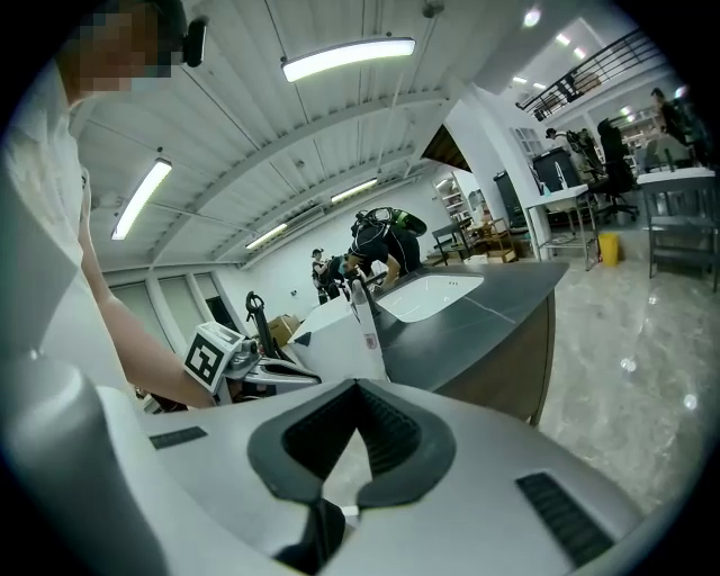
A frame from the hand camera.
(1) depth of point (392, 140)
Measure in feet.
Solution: 8.5 ft
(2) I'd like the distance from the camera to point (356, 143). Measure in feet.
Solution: 7.7 ft
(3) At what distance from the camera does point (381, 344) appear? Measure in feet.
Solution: 1.2 ft
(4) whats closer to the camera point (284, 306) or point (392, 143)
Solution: Point (392, 143)
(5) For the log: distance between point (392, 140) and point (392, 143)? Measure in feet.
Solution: 0.4 ft
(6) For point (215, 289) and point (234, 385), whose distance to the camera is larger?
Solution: Point (215, 289)
